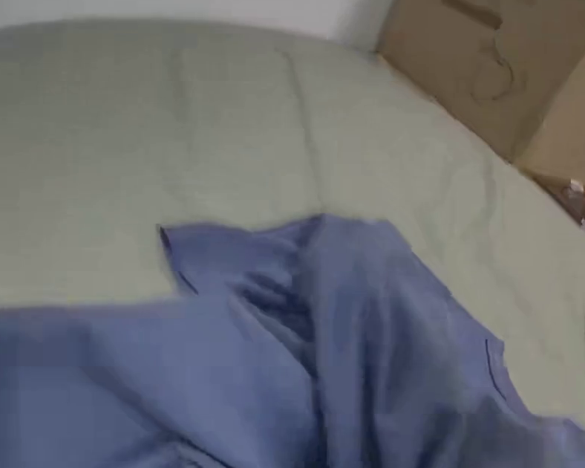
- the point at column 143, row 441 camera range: 177 mm
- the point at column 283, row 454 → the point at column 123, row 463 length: 77 mm
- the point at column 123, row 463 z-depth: 164 mm
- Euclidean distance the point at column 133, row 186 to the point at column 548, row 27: 698 mm
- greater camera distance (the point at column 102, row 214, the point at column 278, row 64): the point at column 278, row 64
